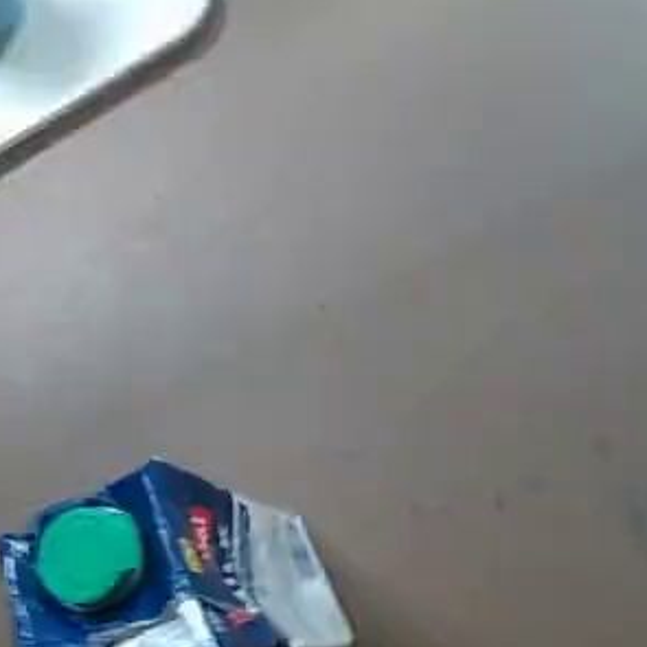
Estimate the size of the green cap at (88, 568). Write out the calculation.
True span ≈ 3.4 cm
Endpoints: (88, 505), (88, 613)
Apparent span = 613 − 505 = 108 px
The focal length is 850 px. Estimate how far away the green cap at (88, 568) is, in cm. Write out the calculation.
Distance from the camera = focal length × true span / apparent span = 850 × 3.4 / 108 = 26.8 cm
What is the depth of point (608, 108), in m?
0.458
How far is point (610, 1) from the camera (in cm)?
47.4
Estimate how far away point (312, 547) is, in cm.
44.0
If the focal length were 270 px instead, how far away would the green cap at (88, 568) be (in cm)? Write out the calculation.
Distance from the camera = focal length × true span / apparent span = 270 × 3.4 / 108 = 8.5 cm
